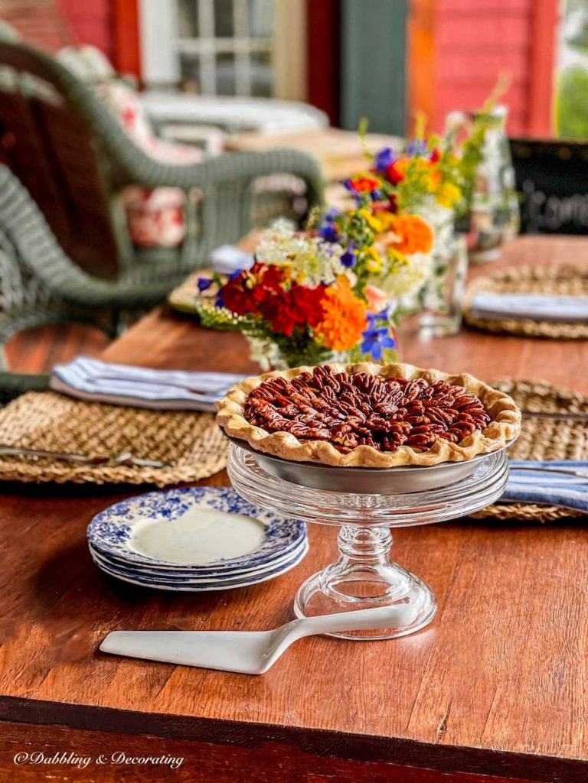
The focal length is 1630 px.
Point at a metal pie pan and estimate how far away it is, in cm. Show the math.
Location: (366, 474)
Opposite edges: (227, 436), (502, 450)
Size in the image = sqrt((502 - 227)**2 + (450 - 436)**2) = 275 px
True size ~ 22.2 cm
Distance = focal length * true size / size in the image = 1630 * 22.2 / 275 = 131.6 cm
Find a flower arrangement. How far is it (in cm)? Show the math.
Location: (315, 291)
Opposite edges: (204, 324), (427, 251)
Size in the image = sqrt((427 - 204)**2 + (324 - 251)**2) = 235 px
True size ~ 24.7 cm
Distance = focal length * true size / size in the image = 1630 * 24.7 / 235 = 171.3 cm
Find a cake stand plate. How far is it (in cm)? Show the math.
Location: (368, 534)
Opposite edges: (246, 498), (502, 492)
Size in the image = sqrt((502 - 246)**2 + (498 - 492)**2) = 256 px
True size ~ 21.5 cm
Distance = focal length * true size / size in the image = 1630 * 21.5 / 256 = 136.9 cm
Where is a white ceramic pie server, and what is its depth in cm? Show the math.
Location: (246, 641)
Opposite edges: (102, 651), (413, 618)
Size in the image = sqrt((413 - 102)**2 + (651 - 618)**2) = 313 px
True size ~ 25.2 cm
Distance = focal length * true size / size in the image = 1630 * 25.2 / 313 = 131.2 cm
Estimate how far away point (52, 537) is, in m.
1.528
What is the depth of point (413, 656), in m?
1.315
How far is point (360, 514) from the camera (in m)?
1.319
